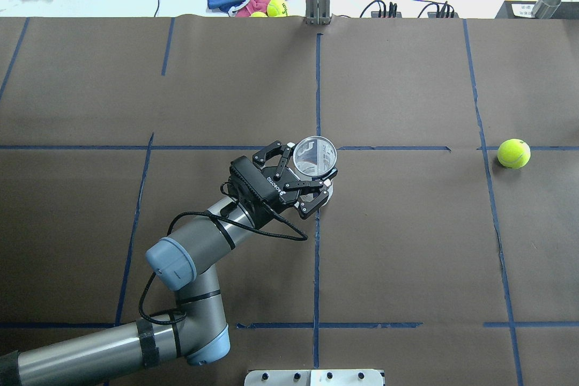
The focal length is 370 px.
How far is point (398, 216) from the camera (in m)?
0.839
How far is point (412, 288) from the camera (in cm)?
78.7
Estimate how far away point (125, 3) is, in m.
1.194
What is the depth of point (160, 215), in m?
0.828
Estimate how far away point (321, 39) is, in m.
1.013
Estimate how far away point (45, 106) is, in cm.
93.1
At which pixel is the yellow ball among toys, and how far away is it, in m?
(275, 8), 1.116 m
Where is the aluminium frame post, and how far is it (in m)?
(317, 11), 0.990 m
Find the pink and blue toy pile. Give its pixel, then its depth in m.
(235, 8), 1.164 m
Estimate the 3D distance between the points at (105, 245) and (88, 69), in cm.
48.4
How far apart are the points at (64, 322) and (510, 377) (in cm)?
88.5
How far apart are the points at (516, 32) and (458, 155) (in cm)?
42.4
